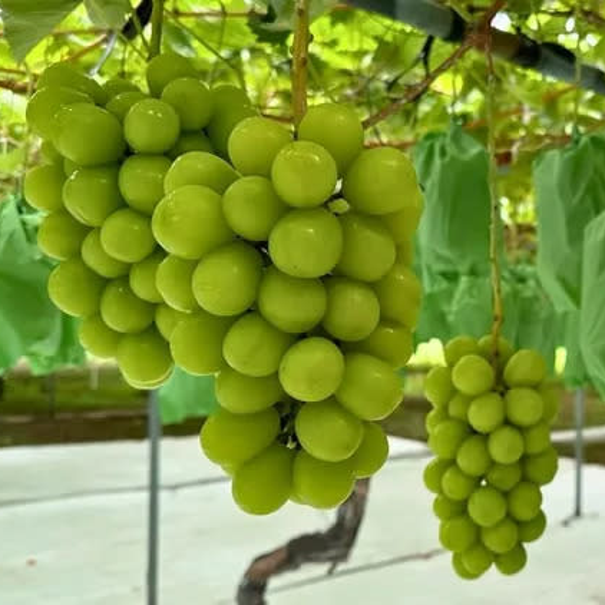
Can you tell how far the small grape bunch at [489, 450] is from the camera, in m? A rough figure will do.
About 1.02 m.
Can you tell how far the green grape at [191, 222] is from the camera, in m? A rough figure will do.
About 0.61 m.
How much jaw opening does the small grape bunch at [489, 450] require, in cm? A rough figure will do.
About 10 cm.
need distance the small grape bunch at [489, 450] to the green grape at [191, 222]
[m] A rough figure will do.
About 0.46 m.
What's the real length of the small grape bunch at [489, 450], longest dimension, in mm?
About 191 mm.
